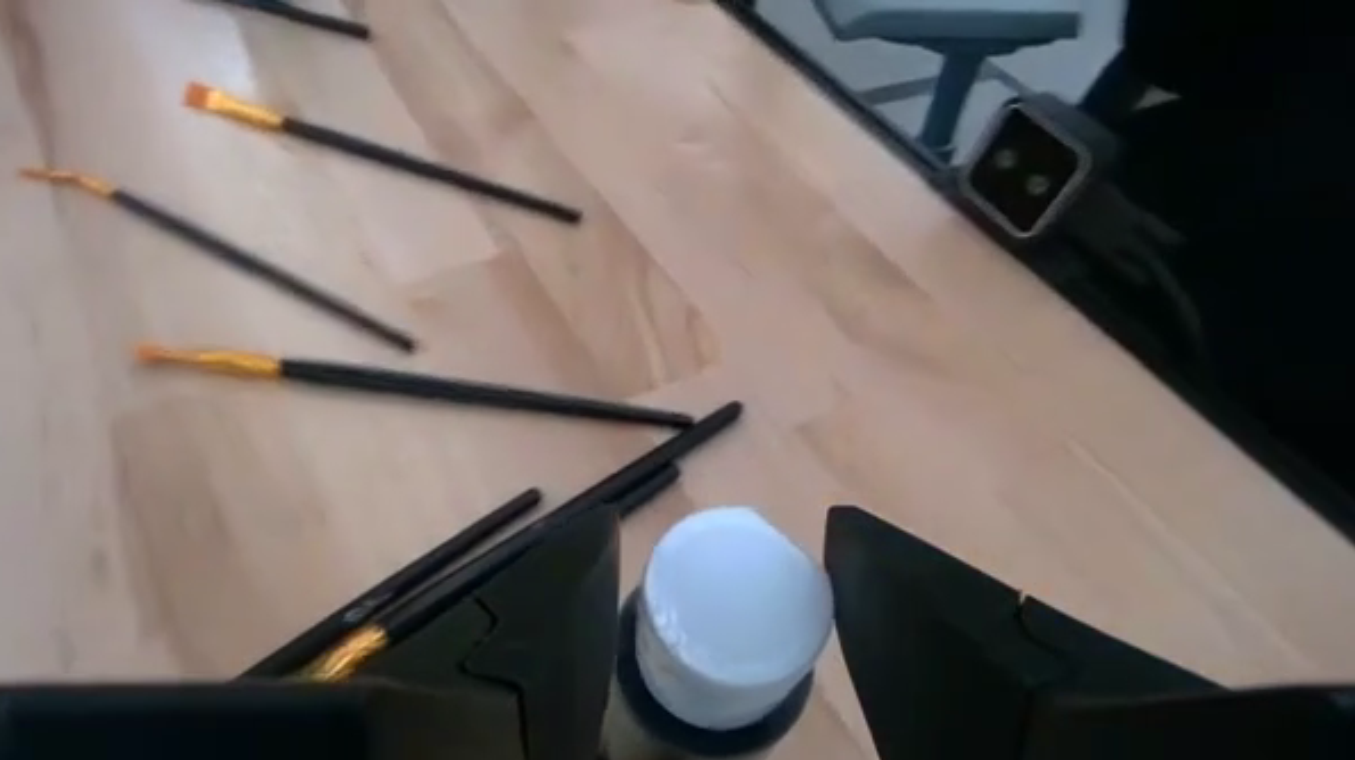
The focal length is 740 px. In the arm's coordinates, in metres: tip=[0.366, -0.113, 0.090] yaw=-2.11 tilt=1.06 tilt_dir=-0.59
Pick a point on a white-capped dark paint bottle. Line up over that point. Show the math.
White-capped dark paint bottle: at (720, 620)
Going straight down, the gripper lands at: (727, 544)
Offset right in the image ≈ -0.002 m
Offset up in the image ≈ -0.013 m
Image right, in the arm's axes = (cos(yaw), sin(yaw)) = (cos(-2.11), sin(-2.11)) = (-0.513, -0.858)
Image up, in the arm's axes = (-sin(yaw), cos(yaw)) = (0.858, -0.513)
Move = offset right × image right + offset up × image up = -0.002 × (-0.513, -0.858) + (-0.013) × (0.858, -0.513) = (-0.010, 0.008) m
New position = tip + move = (0.366, -0.113) + (-0.010, 0.008) = (0.356, -0.105) m
Length of the move = √((-0.010)² + 0.008²) = 0.013 m
Lined up to begin with (within 0.02 m)? 0.013 < 0.02, so yes
